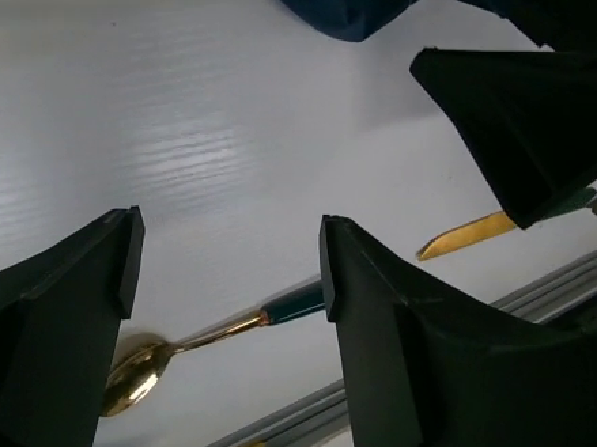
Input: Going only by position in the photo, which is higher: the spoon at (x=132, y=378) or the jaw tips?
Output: The jaw tips are higher in the photo.
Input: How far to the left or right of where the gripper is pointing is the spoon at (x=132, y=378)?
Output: From here, 5.3 centimetres to the left.
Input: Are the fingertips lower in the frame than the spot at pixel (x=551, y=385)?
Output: No.
